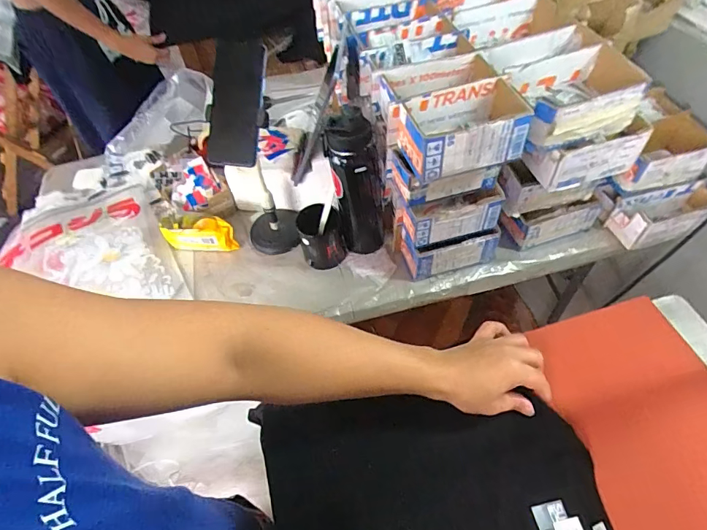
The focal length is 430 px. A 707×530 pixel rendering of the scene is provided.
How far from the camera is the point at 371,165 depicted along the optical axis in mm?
687

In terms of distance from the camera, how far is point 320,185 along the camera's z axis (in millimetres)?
830

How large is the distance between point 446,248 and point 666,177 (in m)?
0.405

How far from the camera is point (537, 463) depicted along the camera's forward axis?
463 mm

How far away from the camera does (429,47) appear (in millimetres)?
688

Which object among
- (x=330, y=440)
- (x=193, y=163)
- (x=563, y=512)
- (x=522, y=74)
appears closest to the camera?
(x=563, y=512)

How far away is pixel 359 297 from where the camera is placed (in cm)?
77.8

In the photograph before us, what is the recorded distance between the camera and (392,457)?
491 mm

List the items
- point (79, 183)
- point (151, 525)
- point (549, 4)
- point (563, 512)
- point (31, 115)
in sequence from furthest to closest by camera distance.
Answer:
point (31, 115) → point (79, 183) → point (549, 4) → point (563, 512) → point (151, 525)

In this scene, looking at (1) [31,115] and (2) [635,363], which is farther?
(1) [31,115]

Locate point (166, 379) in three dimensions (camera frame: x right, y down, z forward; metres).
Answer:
(-0.129, 0.079, 0.299)

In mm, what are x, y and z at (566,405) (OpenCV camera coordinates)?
(250, 165, 506)

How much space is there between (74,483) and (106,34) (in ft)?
4.414

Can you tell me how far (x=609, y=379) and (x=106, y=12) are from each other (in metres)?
1.727

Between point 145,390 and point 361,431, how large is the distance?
0.969 feet

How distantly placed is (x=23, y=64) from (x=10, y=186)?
0.871 metres

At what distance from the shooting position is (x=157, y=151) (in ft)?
3.505

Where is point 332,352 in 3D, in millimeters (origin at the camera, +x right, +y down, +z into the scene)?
(-19, 81, 397)

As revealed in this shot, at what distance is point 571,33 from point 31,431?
82.3cm

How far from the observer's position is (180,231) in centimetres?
83.1

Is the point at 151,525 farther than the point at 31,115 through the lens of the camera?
No

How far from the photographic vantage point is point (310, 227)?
81.1cm

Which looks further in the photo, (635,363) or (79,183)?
(79,183)
